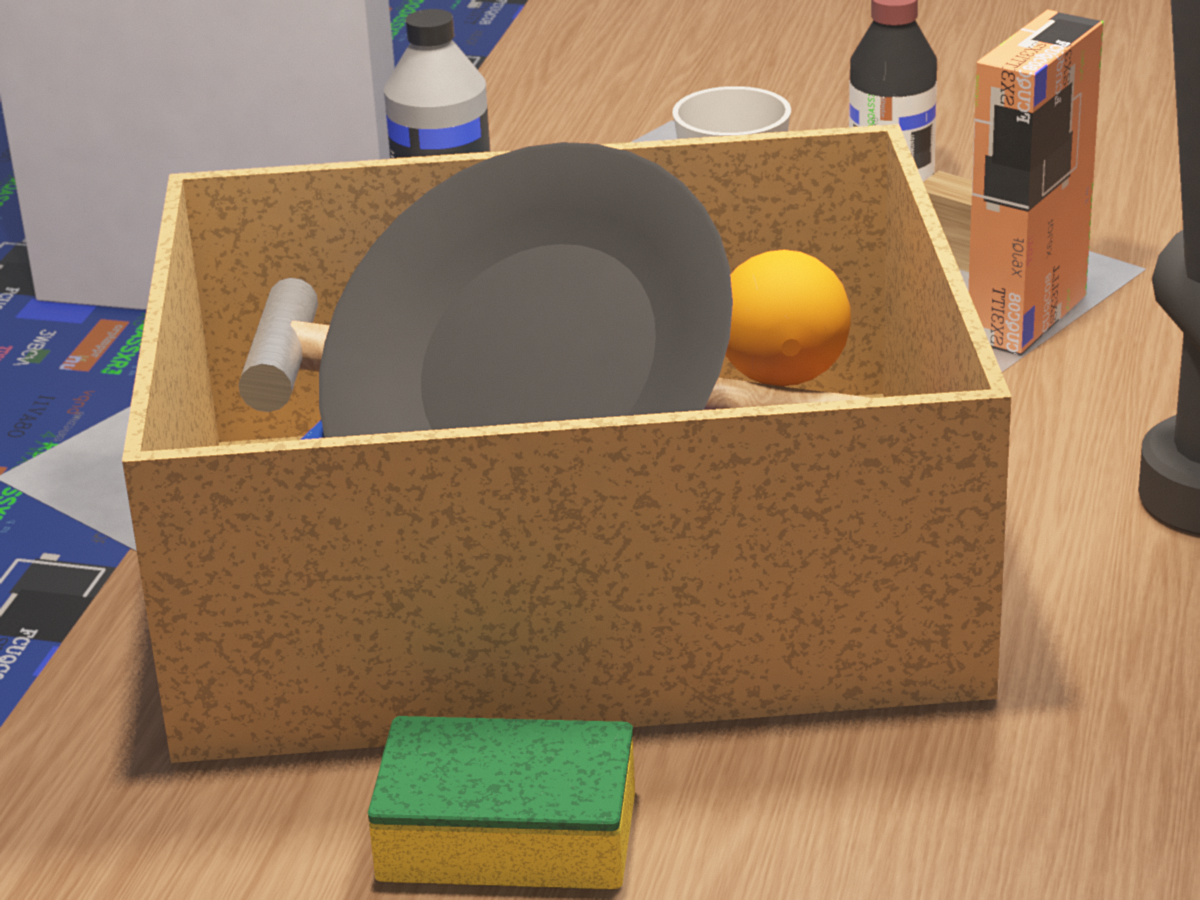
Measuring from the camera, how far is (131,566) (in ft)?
4.550

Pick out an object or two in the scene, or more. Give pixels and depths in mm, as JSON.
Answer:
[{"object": "box", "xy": [1033, 177], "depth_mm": 1481}, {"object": "sponge", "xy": [503, 802], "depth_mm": 1141}]

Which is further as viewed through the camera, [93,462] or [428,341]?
[93,462]

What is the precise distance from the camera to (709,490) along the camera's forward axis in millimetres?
1179

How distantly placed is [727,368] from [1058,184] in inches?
8.89

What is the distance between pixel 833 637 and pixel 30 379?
1754mm

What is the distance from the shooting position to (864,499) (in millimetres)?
1188

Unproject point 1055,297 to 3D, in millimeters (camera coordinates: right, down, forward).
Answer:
(275, -92, 1557)

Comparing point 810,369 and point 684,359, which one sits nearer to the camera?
point 684,359

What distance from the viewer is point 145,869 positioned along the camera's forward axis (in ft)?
3.850

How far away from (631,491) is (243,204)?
348 mm

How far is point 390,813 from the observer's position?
3.731ft

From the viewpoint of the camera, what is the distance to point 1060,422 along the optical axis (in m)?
1.473

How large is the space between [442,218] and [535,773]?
1.069 ft

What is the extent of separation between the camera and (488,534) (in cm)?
118.3

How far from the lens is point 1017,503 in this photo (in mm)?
1403

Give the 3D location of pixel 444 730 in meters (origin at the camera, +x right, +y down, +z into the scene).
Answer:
(-0.071, 0.129, 1.187)

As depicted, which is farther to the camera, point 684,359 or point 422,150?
point 422,150
